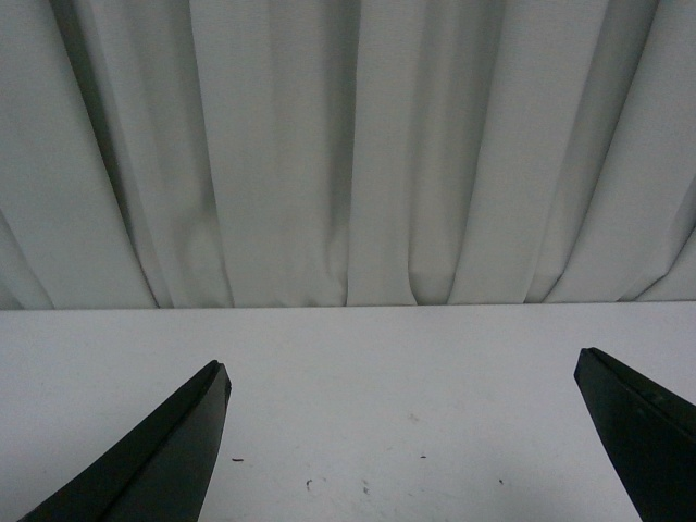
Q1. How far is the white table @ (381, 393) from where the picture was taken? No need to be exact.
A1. ~424 millimeters

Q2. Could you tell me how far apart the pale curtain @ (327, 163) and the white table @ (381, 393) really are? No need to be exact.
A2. ~233 millimeters

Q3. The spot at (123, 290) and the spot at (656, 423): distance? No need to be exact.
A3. ~557 millimeters

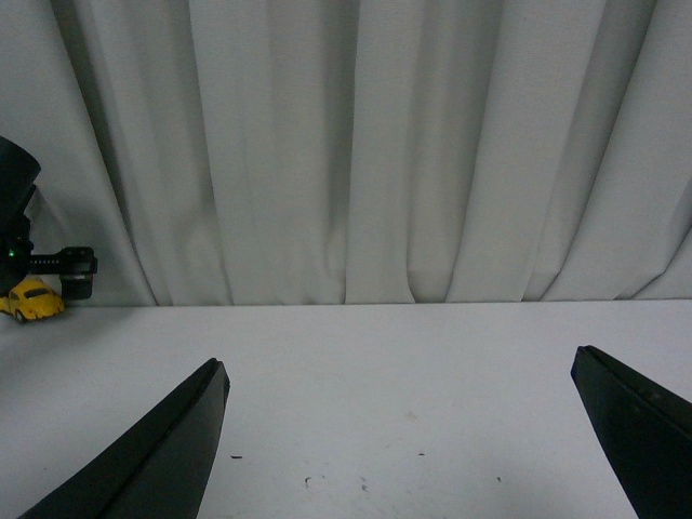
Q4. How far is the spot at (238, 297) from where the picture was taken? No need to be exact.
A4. ~533 millimeters

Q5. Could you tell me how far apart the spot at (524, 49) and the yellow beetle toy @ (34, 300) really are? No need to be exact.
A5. ~566 millimeters

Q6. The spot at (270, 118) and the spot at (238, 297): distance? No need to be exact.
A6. ~231 millimeters

